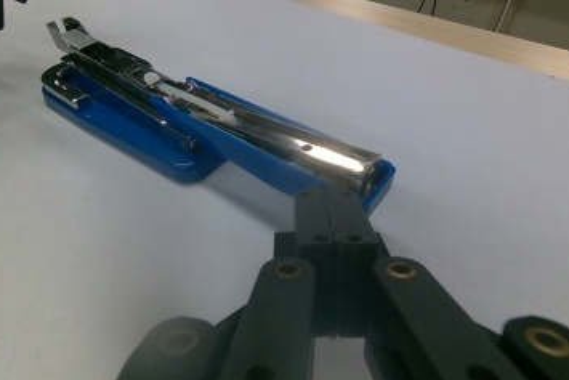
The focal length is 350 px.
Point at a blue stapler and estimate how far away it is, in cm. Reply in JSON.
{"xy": [181, 124], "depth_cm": 16.0}
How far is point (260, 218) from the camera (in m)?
0.154
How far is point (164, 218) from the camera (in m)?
0.154
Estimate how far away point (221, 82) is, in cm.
22.9
